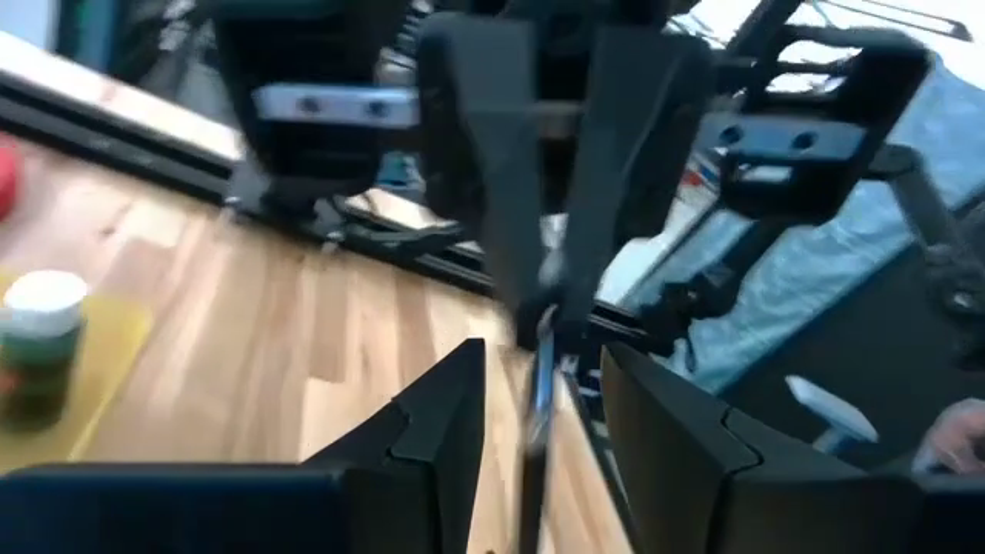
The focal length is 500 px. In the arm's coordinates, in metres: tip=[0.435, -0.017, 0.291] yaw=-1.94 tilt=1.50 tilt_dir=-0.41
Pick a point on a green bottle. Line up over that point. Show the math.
Green bottle: pixel (42, 325)
Going straight down, the gripper lands at: (541, 367)
Gap right in the picture ≈ -0.180 m
Gap up in the picture ≈ 0.122 m
Picture right, in the arm's axes = (cos(yaw), sin(yaw)) = (cos(-1.94), sin(-1.94)) = (-0.361, -0.933)
Picture up, in the arm's axes = (-sin(yaw), cos(yaw)) = (0.933, -0.361)
Move = gap right · picture right + gap up · picture up = -0.180 · (-0.361, -0.933) + 0.122 · (0.933, -0.361) = (0.179, 0.124) m
Target = tip + move = (0.435, -0.017) + (0.179, 0.124) = (0.614, 0.107) m
Length of the move = √(0.179² + 0.124²) = 0.218 m
Lined up before the move (within 0.02 m)? 0.218 ≥ 0.02, so no
